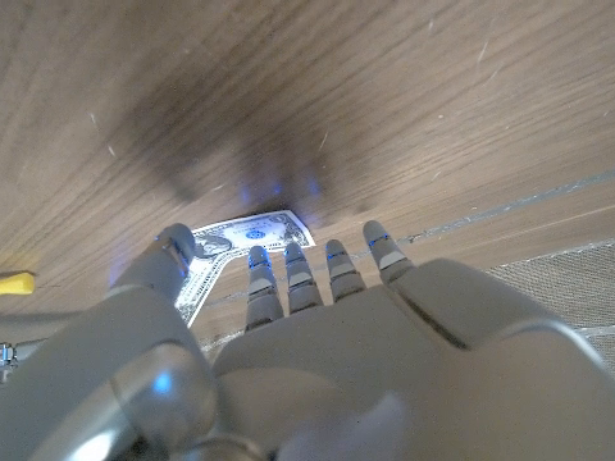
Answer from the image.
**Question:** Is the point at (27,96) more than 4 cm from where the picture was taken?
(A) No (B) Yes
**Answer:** B

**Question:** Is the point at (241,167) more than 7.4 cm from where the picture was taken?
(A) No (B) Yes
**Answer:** B

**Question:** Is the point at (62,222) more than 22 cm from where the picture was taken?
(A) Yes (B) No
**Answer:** B

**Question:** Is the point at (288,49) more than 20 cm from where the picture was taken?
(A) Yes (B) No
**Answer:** B

